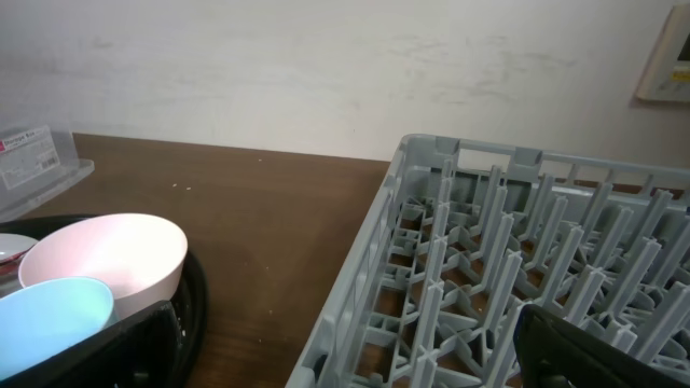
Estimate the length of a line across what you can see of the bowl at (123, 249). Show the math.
True span ≈ 12.3 cm
Edges: (47, 237), (178, 280)
Span in pixels = √((178 - 47)² + (280 - 237)²) = 138 px
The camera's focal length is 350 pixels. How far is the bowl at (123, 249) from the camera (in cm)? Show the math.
Distance = focal length × true span / span in pixels = 350 × 12.3 / 138 = 31.2 cm
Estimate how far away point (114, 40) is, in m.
0.598
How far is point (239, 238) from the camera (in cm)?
41.3
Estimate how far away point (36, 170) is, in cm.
46.6
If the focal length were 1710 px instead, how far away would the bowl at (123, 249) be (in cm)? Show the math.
Distance = focal length × true span / span in pixels = 1710 × 12.3 / 138 = 152.4 cm
